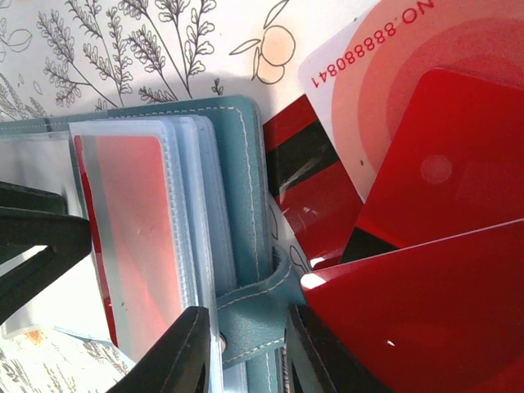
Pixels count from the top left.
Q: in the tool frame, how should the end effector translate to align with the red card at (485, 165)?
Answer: 4.3 centimetres to the right, 4.9 centimetres up
